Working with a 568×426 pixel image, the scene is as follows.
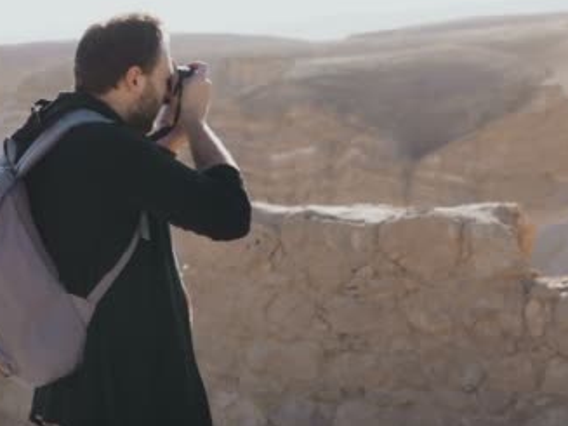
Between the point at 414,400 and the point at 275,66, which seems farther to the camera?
the point at 275,66

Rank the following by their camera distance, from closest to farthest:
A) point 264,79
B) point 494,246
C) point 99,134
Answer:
1. point 99,134
2. point 494,246
3. point 264,79

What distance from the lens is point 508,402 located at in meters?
4.59

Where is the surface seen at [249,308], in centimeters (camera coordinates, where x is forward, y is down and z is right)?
(505, 39, -14)

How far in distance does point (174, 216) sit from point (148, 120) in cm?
28

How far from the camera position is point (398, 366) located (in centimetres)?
479

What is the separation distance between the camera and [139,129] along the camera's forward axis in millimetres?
2622

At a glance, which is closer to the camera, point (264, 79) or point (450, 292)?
point (450, 292)

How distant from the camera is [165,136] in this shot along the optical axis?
8.87ft

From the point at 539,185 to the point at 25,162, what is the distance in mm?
20263

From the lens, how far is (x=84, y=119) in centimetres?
250

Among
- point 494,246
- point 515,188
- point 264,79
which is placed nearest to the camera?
point 494,246

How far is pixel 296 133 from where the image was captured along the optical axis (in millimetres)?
23839

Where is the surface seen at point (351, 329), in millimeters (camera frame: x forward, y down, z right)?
(4868, 458, 266)

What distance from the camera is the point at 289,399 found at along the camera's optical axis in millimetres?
4968

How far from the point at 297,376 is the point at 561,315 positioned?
109 cm

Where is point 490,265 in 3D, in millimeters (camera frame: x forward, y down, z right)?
(4644, 195, 773)

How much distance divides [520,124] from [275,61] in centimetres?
761

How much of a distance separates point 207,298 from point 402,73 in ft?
74.7

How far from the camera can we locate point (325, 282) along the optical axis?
491 cm

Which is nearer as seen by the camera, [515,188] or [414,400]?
[414,400]

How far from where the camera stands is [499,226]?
184 inches

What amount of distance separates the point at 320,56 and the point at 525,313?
2694 cm
